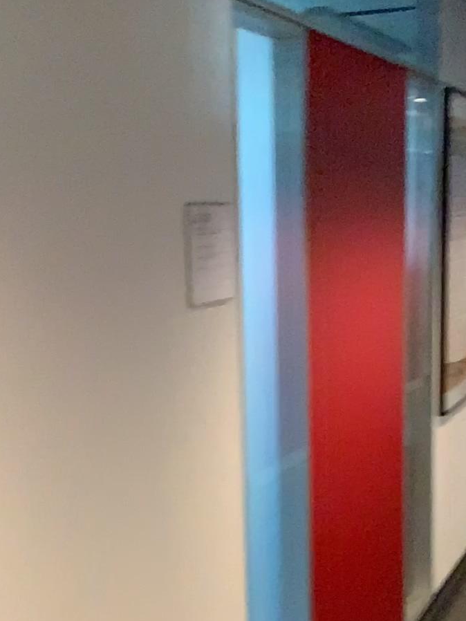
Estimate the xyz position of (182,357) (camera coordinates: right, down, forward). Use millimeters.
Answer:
(-102, 97, 2265)

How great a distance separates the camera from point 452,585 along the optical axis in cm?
479

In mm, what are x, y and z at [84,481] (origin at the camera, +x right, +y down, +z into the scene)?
(-258, 298, 1899)

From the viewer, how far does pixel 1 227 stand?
1678 millimetres

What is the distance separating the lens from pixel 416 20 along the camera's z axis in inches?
169

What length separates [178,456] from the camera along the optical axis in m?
2.24

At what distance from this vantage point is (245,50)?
2593 millimetres

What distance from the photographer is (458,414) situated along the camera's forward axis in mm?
4708

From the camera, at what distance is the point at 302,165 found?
2.91 m

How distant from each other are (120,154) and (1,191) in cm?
38

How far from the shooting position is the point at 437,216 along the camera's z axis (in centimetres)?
421

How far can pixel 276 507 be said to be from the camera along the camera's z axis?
110 inches

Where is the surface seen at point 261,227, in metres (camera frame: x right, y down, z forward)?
(0.07, -0.20, 2.68)

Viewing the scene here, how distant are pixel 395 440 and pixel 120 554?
75.2 inches
